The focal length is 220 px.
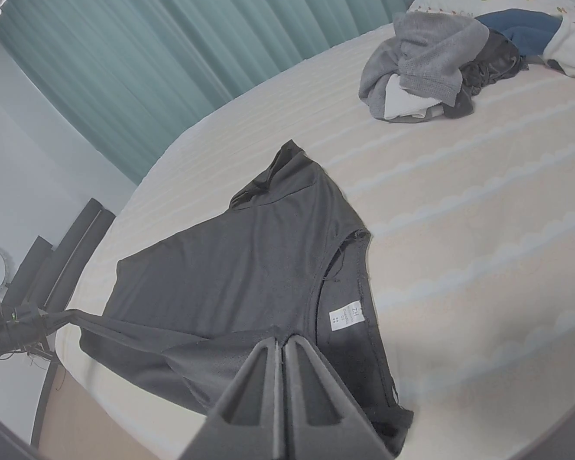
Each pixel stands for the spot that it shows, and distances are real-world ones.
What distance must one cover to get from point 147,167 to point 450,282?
2.607m

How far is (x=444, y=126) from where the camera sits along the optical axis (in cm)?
26.9

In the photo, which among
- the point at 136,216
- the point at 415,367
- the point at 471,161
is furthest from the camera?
the point at 136,216

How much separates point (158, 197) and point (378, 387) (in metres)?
0.823

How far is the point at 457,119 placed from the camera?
0.263 m

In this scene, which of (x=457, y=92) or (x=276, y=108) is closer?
(x=457, y=92)

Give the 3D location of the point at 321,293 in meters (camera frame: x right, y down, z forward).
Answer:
(0.034, 0.064, 0.221)

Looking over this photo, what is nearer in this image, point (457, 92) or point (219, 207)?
point (457, 92)

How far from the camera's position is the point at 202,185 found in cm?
56.4

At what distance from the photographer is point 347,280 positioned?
0.214 meters

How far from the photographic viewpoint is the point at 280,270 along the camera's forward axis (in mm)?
264

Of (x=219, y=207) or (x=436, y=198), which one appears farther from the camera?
(x=219, y=207)

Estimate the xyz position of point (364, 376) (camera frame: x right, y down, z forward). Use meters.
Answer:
(0.061, 0.115, 0.154)

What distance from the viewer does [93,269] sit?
2.267ft

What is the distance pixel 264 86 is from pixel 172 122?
1.119m

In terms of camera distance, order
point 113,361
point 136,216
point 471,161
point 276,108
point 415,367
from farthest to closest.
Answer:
point 136,216
point 276,108
point 113,361
point 471,161
point 415,367

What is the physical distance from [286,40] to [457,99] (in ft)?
4.409

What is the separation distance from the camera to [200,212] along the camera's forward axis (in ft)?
1.542

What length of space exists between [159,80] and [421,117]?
1872mm

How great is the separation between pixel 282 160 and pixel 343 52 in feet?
2.480

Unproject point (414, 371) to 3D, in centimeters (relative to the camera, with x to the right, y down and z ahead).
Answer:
(9.9, 10.9, 14.4)

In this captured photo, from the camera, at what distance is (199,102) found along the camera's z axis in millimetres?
1497

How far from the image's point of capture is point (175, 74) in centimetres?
131.9
